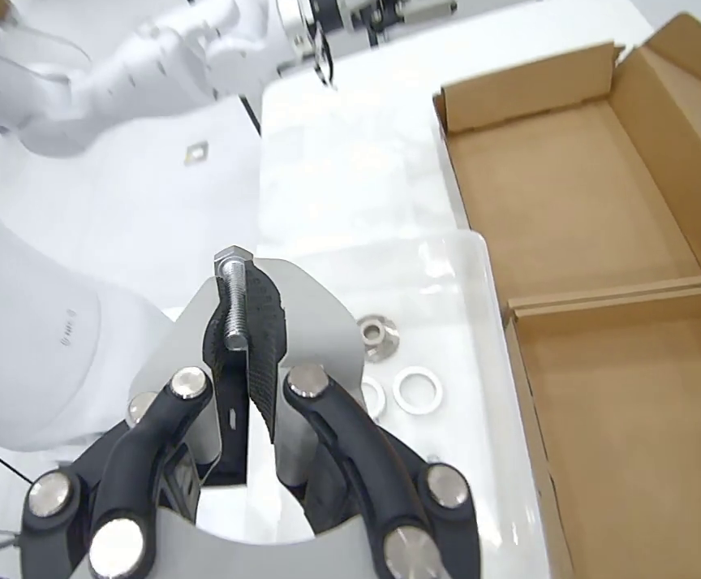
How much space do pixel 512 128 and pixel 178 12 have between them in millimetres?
446

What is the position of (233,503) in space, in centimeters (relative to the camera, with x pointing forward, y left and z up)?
(75.0, 24.1, -43.8)

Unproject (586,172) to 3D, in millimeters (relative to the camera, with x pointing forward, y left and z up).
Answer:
(510, -276, 138)

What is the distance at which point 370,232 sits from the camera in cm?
53.7

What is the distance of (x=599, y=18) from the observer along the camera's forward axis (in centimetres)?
61.8

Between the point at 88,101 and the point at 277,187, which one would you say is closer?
the point at 88,101

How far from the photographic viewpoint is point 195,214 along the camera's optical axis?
1480mm

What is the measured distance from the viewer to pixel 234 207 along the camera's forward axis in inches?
56.67

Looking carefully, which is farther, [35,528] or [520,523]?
[520,523]

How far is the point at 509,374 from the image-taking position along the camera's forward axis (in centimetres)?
34.1

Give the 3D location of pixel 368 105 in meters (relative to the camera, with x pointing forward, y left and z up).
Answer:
(0.637, -0.024, 0.293)

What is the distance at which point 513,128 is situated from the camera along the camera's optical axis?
1.835 feet

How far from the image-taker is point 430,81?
625 millimetres

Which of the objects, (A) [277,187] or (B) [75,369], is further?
(A) [277,187]

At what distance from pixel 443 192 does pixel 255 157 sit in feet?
3.867

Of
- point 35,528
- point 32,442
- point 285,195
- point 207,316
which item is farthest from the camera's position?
point 285,195

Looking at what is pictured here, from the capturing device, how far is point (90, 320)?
0.379 m

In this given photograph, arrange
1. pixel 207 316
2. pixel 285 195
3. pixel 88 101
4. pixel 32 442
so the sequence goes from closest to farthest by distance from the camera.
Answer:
pixel 207 316
pixel 32 442
pixel 88 101
pixel 285 195

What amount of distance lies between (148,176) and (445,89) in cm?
158.3

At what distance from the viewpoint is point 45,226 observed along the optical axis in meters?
1.728

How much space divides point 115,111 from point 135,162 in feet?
5.034

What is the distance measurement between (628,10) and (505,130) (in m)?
0.287

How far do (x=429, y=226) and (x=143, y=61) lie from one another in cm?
40.2
